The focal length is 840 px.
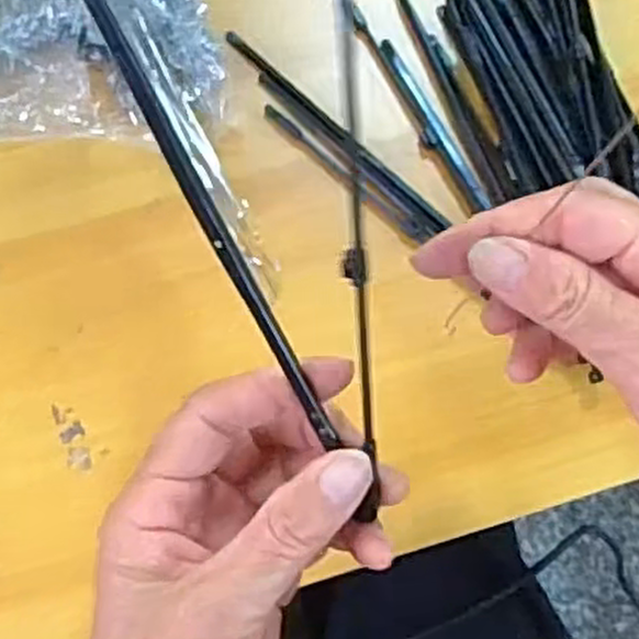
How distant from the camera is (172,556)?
246 millimetres

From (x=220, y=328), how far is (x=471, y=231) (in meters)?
0.145

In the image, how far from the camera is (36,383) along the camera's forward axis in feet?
1.175

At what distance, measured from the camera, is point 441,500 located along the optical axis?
35.3 cm

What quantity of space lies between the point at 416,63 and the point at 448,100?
0.082 feet

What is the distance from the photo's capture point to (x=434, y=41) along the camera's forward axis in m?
0.408

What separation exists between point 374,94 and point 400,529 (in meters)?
0.202

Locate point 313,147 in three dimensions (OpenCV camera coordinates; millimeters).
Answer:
(-3, -80, 394)

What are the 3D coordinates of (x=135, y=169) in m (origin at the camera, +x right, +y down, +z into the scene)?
(-0.085, -0.069, 0.386)

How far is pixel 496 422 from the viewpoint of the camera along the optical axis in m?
0.353

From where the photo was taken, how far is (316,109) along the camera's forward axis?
0.400m

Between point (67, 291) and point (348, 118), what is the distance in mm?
154

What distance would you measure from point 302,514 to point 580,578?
68.9 cm

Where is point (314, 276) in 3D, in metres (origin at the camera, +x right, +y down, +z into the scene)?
(-0.002, -0.019, 0.370)

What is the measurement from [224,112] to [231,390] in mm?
185

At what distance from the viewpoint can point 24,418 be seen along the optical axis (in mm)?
353

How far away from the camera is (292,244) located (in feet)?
1.234

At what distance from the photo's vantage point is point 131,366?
0.360 metres
